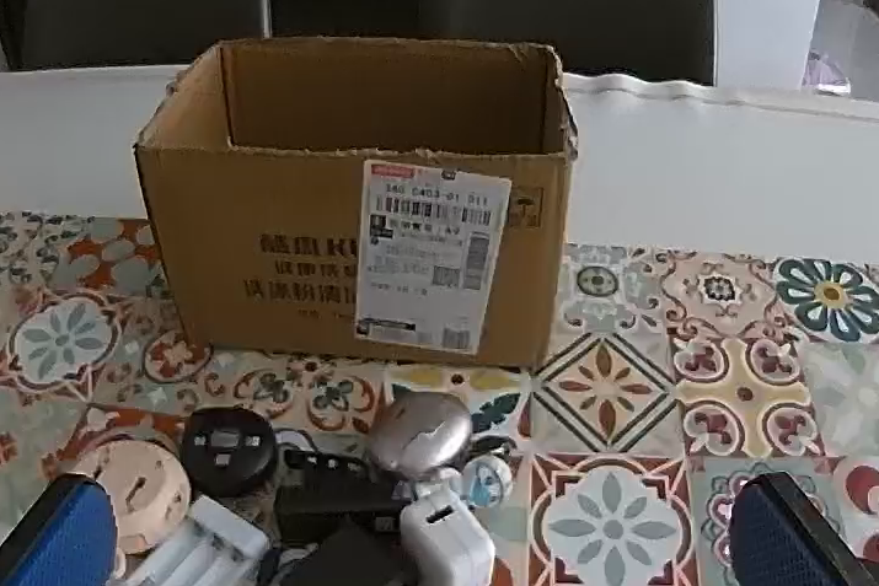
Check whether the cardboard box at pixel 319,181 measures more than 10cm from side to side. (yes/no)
yes

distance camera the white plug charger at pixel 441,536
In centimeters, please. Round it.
33cm

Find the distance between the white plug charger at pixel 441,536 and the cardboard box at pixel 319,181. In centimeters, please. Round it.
19cm

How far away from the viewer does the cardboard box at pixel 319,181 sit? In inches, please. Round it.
15in

